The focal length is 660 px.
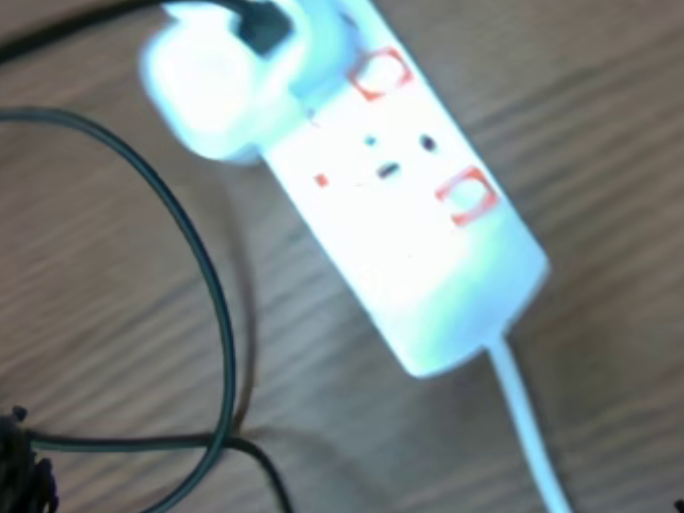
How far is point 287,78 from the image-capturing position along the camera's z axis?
0.21 metres

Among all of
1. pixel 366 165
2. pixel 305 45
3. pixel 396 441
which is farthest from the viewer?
pixel 396 441

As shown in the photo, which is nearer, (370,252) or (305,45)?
(305,45)

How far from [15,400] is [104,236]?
0.08 meters

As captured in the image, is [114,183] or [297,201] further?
[114,183]

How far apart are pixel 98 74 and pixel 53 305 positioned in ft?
0.33

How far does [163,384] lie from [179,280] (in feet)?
0.14

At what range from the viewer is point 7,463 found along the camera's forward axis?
0.09m

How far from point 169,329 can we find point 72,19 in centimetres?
13.8

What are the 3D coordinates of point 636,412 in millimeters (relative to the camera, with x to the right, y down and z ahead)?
(113, 60, 248)

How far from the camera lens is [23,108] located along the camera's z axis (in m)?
0.29

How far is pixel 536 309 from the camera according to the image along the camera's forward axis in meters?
0.25

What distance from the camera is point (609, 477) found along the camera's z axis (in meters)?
0.25

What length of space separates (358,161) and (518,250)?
0.07m

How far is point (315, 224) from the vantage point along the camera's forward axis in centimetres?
24.2

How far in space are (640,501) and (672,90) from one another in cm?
15.9

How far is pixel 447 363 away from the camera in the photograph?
0.782ft

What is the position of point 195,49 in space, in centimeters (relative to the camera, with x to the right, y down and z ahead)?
(-4.7, -6.7, 21.4)

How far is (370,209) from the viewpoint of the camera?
0.779 ft

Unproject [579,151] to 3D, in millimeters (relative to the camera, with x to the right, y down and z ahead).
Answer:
(92, -41, 249)

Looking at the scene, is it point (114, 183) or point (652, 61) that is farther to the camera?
point (114, 183)

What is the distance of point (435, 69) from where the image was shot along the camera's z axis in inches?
10.11

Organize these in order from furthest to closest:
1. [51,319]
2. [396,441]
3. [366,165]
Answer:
[51,319], [396,441], [366,165]
